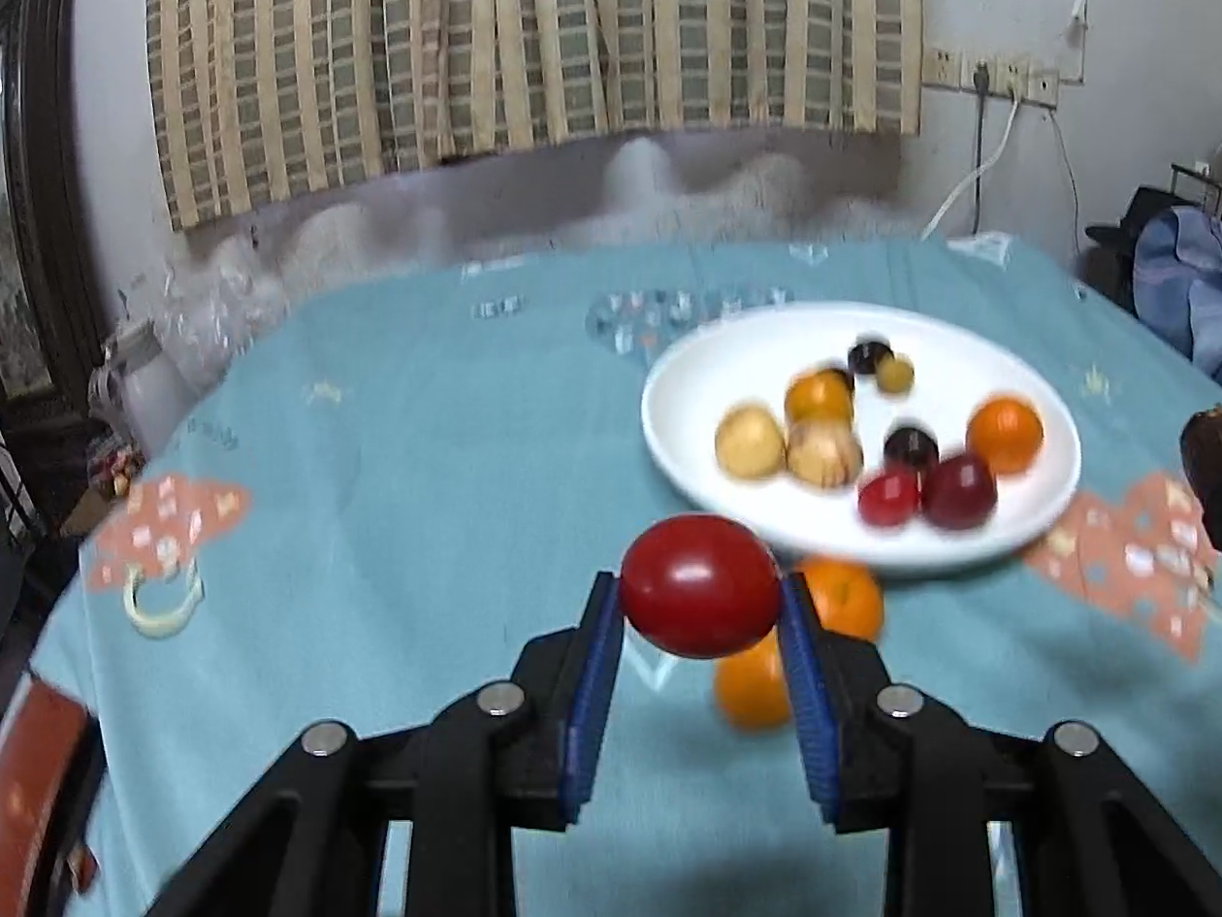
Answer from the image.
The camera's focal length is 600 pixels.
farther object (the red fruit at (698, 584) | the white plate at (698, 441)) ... white plate
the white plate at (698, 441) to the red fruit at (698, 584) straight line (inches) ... 9
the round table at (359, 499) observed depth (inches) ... 12
